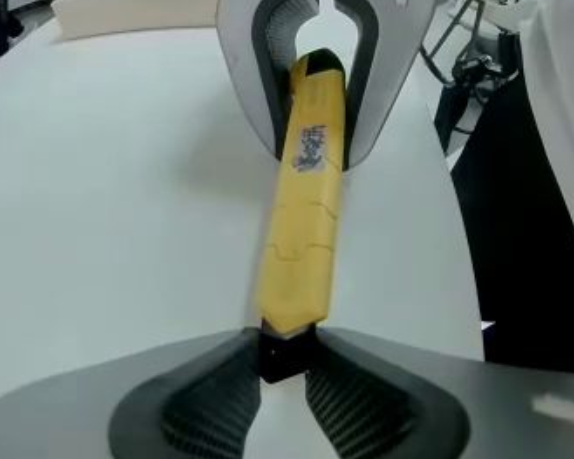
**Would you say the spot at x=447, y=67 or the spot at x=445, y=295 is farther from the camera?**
The spot at x=447, y=67 is further away.

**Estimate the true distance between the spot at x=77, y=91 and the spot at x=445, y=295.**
Estimated: 333 mm.

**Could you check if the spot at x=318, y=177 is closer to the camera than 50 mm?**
no

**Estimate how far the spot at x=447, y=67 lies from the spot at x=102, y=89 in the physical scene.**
approx 2217 mm

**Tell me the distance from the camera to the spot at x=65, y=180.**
Roughly 143 mm.

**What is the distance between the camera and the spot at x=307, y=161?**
I'd estimate 117 mm.

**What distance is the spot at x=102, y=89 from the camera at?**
Close to 188 mm.

